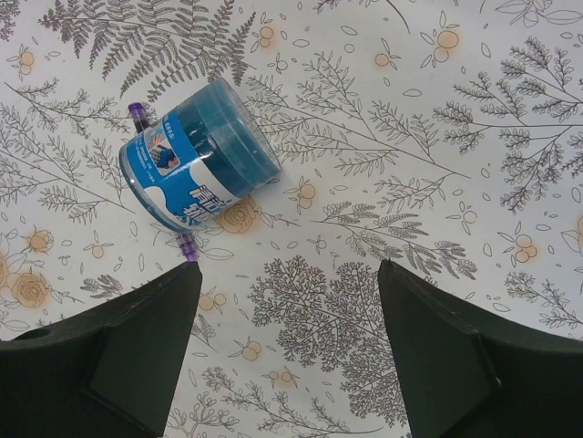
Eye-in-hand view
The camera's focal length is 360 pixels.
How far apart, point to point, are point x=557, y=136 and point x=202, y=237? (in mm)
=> 239 millimetres
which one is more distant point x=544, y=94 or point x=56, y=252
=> Point x=56, y=252
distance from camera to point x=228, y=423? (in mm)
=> 259 millimetres
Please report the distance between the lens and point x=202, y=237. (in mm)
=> 252 millimetres
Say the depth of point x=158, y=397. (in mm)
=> 104 millimetres
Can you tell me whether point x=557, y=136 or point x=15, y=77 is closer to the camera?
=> Point x=557, y=136
